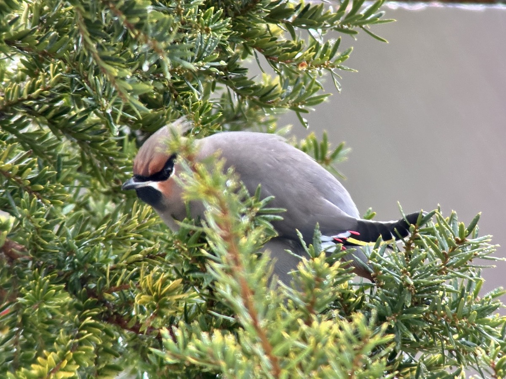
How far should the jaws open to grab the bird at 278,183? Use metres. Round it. 0.06
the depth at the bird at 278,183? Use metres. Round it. 0.50
